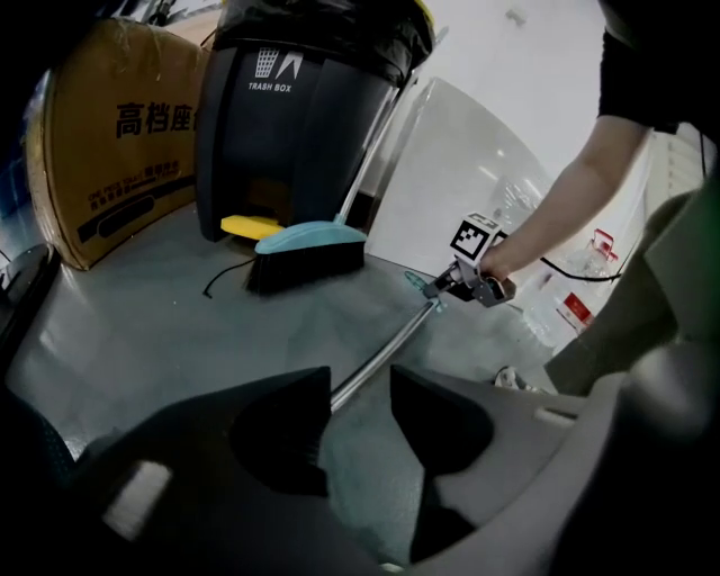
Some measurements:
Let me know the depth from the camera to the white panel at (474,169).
The white panel at (474,169) sits about 32.9 centimeters away.
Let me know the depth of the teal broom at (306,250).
The teal broom at (306,250) sits about 26.2 centimeters away.
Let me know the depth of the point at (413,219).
The point at (413,219) sits about 42.7 centimeters away.
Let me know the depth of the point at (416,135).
The point at (416,135) sits about 29.5 centimeters away.
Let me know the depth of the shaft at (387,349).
The shaft at (387,349) sits about 25.7 centimeters away.
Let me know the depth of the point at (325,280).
The point at (325,280) sits about 33.2 centimeters away.
